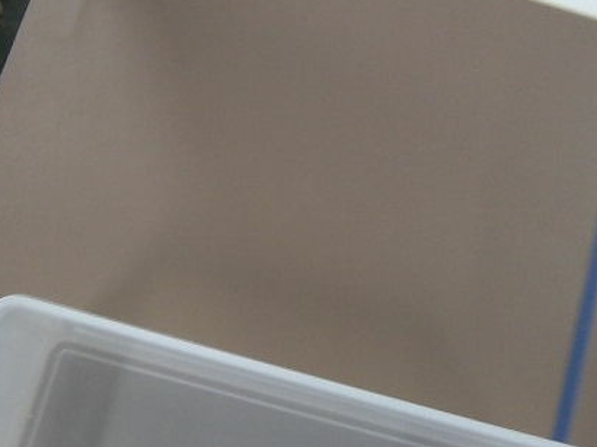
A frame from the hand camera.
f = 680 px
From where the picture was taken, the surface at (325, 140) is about 44.3 centimeters away.
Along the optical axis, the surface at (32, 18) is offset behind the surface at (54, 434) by 5.8 centimeters.
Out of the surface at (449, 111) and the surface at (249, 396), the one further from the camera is the surface at (449, 111).
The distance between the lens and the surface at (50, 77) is 42.6 centimeters.
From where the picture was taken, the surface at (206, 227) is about 41.8 centimeters away.
